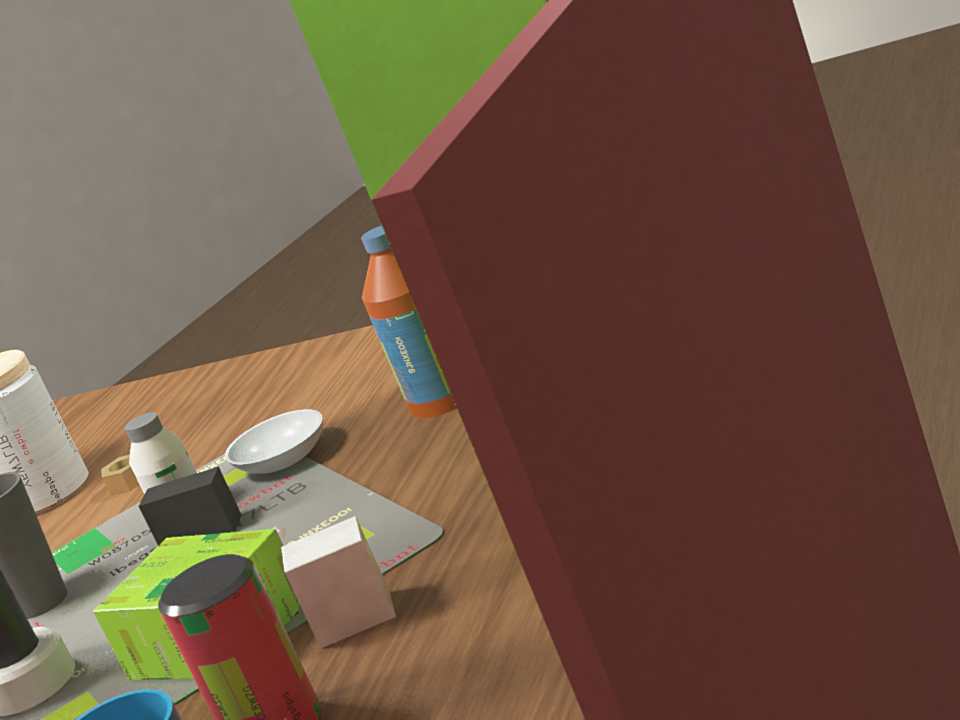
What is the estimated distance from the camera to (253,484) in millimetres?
1531

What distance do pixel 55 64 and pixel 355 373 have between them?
370.5cm

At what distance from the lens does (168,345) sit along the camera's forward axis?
5338mm

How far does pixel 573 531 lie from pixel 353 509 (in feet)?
1.978

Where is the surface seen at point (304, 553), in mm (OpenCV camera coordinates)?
(-124, 136, 1208)

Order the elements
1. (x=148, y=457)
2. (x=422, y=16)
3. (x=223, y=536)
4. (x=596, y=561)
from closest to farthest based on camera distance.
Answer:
(x=596, y=561) < (x=422, y=16) < (x=223, y=536) < (x=148, y=457)

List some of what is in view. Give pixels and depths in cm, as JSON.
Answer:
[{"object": "nut", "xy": [119, 476], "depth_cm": 162.9}, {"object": "bowl", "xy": [276, 442], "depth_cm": 158.5}]

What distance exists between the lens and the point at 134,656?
4.125 feet

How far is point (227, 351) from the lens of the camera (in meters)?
5.067

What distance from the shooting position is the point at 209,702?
1101mm

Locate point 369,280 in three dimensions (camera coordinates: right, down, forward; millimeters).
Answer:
(-97, -70, 1501)

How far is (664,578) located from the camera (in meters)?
0.927

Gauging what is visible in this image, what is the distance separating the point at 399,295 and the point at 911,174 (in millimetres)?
3116

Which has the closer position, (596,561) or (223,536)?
(596,561)

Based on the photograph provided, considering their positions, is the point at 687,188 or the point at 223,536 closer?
the point at 687,188

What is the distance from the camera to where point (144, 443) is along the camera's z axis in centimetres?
147.4

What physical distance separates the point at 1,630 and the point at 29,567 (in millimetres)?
150

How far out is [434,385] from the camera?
4.968ft
